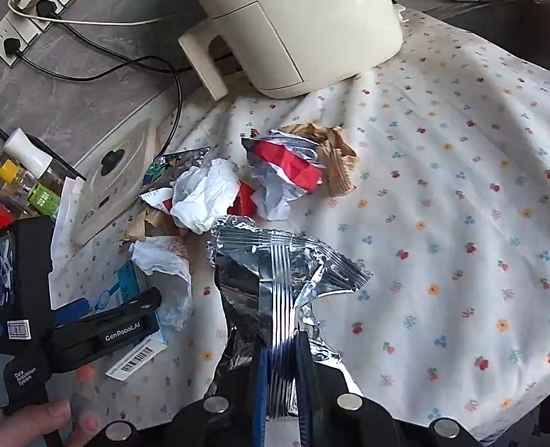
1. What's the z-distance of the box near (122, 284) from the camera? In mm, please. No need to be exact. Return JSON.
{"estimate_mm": 279}
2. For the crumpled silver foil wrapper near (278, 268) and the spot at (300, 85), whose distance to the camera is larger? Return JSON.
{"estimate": "spot at (300, 85)"}
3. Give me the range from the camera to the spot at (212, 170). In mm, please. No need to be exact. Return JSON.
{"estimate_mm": 261}
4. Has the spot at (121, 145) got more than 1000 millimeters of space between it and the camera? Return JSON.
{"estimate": false}
